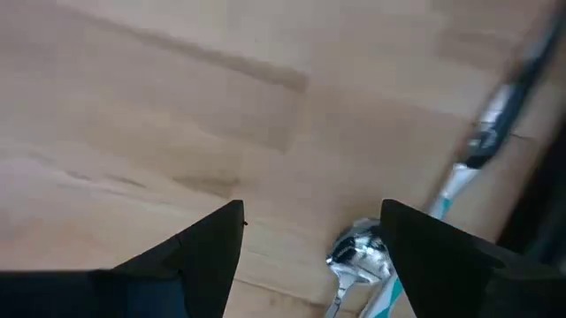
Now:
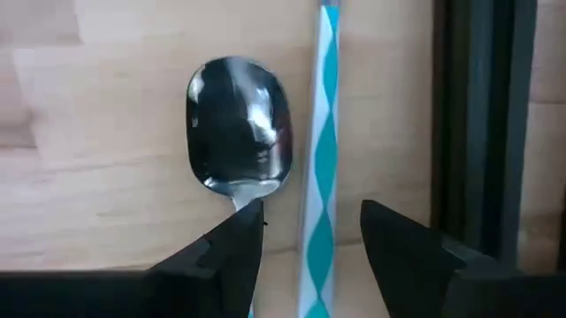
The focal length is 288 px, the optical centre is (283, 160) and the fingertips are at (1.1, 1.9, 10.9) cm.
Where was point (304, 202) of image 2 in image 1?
[374, 299]
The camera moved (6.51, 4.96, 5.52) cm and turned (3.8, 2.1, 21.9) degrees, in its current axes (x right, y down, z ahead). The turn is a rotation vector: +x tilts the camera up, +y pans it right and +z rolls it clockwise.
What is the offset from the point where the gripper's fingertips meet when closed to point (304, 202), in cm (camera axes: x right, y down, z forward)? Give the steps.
Same point in image 1: (374, 299)
Lens distortion: small
Corrected for the turn = (374, 299) rotated by (-3.8, -2.1, -21.9) degrees = (415, 277)
Disparity in x = 415 - 304 = 111 px
Pixels from centre = 415 - 283 = 132 px
Depth = (focal length * move right - pixels from centre * move ahead) / disparity = (288 * 6.51 - 132 * 5.52) / 111 = (1874.88 - 728.64) / 111 = 1146.24 / 111 = 10.3 cm
Right of the camera = (x - centre x) * depth / focal length = (304 - 283) * 10.3 / 288 = 0.8 cm
Down from the camera = (y - centre y) * depth / focal length = (202 - 160) * 10.3 / 288 = 1.5 cm
From the fingertips = (right, down, depth) - fingertips = (0.8, 1.5, 10.3) - (1.1, 1.9, 10.9) = (-0.3, -0.4, -0.6) cm
Between the fingers? yes
